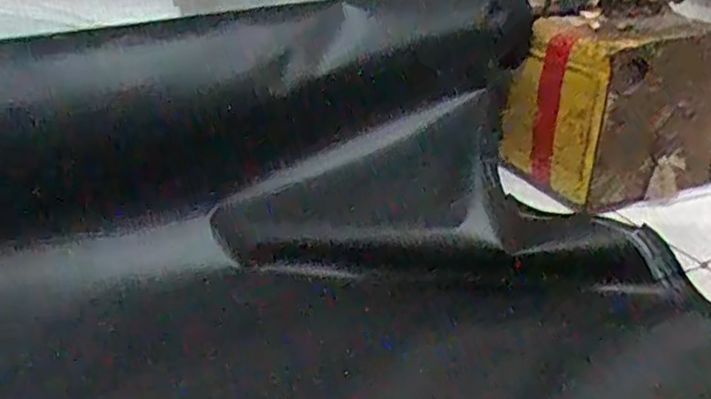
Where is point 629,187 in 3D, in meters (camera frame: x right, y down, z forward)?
(0.380, -0.016, 0.889)

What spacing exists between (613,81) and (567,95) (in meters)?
0.066

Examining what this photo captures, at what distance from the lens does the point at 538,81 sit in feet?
3.076

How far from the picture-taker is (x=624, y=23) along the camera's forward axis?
898 millimetres

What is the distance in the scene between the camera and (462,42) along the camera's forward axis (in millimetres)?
860

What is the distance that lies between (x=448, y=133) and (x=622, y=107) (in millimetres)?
224

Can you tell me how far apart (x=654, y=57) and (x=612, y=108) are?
3.39 inches

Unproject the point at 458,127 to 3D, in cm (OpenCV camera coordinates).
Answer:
(14.3, -9.9, 87.5)

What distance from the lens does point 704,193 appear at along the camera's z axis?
94.0cm

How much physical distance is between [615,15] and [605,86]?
0.495ft

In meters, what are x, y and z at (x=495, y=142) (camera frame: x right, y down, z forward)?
(0.195, -0.079, 0.877)

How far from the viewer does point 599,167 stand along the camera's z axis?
0.855 metres

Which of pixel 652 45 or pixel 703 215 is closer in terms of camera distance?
pixel 652 45

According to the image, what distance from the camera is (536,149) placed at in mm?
946

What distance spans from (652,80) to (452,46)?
265mm

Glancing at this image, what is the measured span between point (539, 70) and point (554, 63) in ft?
0.100

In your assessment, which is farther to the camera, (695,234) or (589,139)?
(695,234)

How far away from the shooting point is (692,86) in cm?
87.5

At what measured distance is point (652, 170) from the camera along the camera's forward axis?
2.934 ft

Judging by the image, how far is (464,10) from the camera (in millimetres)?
872

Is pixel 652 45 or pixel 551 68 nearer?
pixel 652 45
